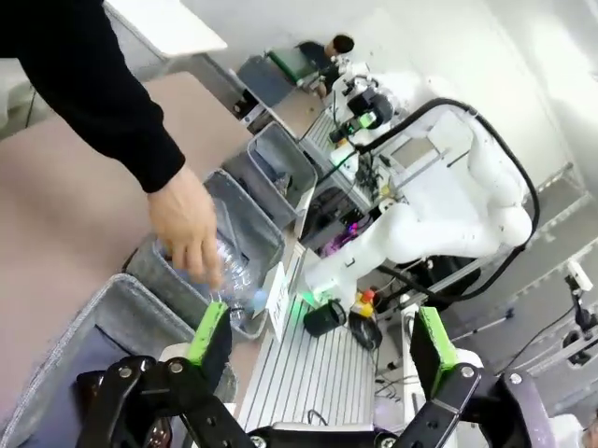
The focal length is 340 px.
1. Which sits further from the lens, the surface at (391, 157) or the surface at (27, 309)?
surface at (391, 157)
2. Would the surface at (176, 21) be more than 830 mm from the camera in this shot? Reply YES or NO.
YES
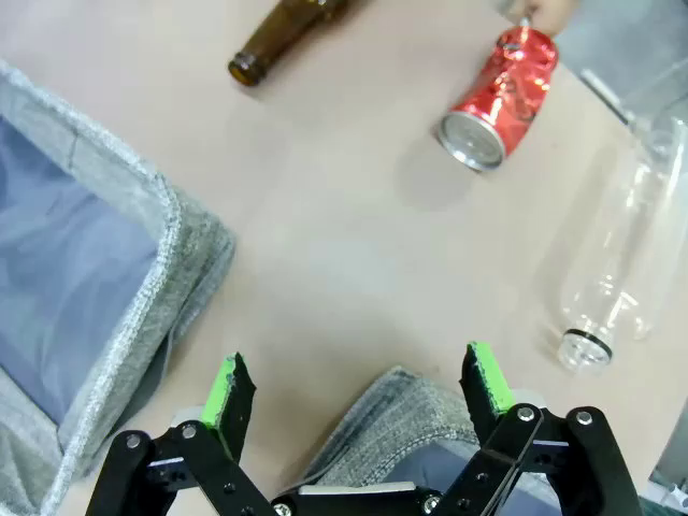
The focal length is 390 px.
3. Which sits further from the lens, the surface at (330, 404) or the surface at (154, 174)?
surface at (330, 404)
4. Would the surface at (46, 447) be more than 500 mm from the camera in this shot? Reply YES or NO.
NO
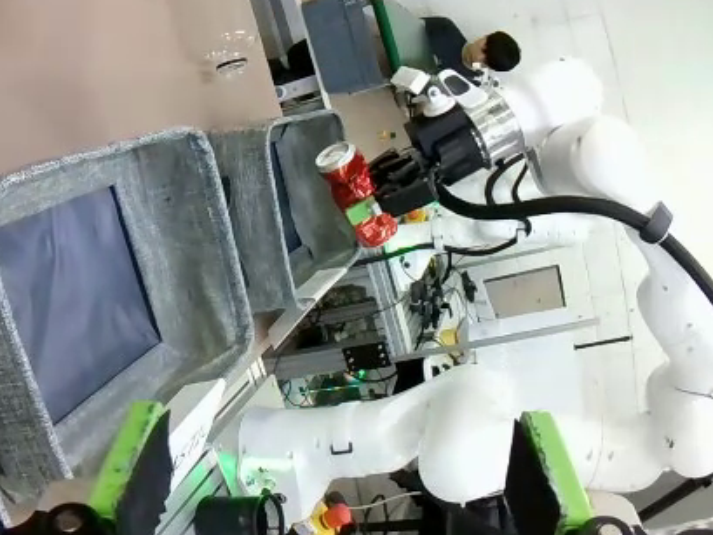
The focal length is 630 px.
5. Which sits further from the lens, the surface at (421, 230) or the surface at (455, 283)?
surface at (455, 283)
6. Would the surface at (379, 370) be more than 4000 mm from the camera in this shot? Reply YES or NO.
NO
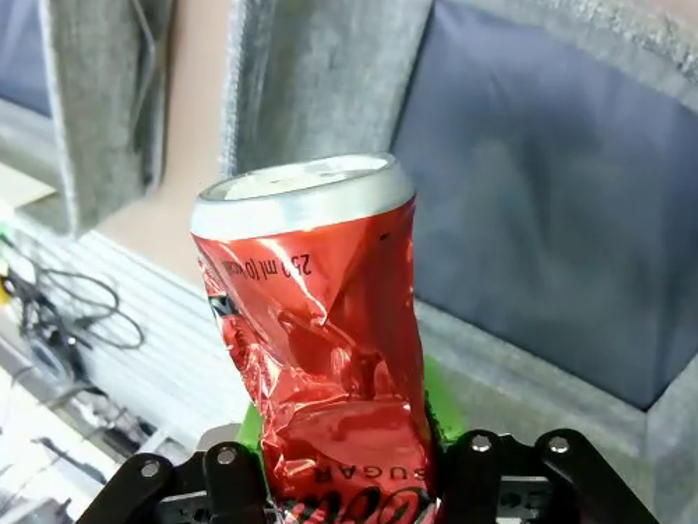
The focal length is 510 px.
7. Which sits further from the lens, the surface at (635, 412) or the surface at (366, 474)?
surface at (635, 412)
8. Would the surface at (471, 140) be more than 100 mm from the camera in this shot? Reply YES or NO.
YES
